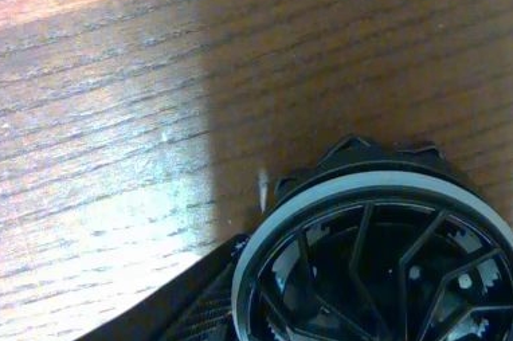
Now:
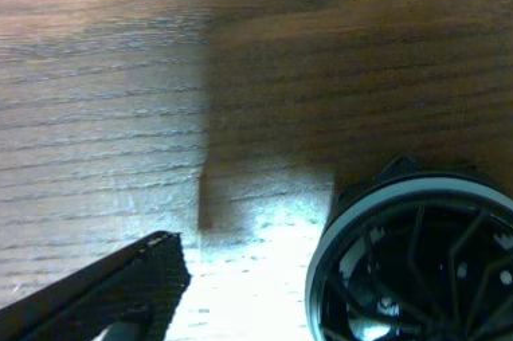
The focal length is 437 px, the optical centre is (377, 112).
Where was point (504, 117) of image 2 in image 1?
[331, 68]
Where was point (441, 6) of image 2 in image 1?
out of view
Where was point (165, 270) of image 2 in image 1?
on the gripper
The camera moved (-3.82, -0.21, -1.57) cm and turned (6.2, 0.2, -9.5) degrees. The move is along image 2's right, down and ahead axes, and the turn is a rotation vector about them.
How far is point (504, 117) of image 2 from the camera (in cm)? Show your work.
Same point in image 1: (331, 68)
Lens distortion: small
Without the rotation = (331, 68) rotated by (-6.2, -0.2, 9.5) degrees = (334, 108)
Disparity in x = 334 − 504 = -170 px
Pixels from centre = 334 − 377 = -43 px
Depth = (focal length × move right − pixels from centre × move ahead) / disparity = (437 × (-3.82) − (-43) × (-1.57)) / (-170) = (-1669.34 − 67.51) / (-170) = -1736.85 / (-170) = 10.2 cm
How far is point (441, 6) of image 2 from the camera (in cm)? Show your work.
Same point in image 1: out of view, so can't triangulate
Estimated depth ≈ 9.6 cm
